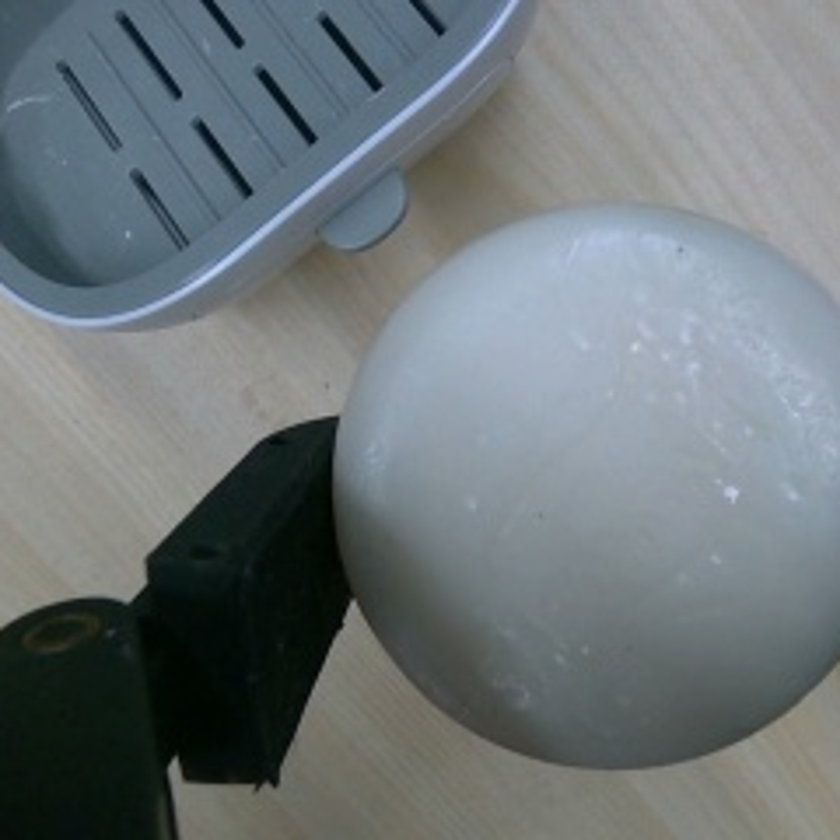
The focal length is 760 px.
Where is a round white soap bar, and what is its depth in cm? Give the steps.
Pixel: (617, 477)
Edges: (619, 208), (619, 764)
Apparent size = 764 − 208 = 556 px
True size ≈ 5.5 cm
Depth = focal length × true size / apparent size = 760 × 5.5 / 556 = 7.5 cm
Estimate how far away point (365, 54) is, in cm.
15.0
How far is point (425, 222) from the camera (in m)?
0.191
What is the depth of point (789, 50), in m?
0.189
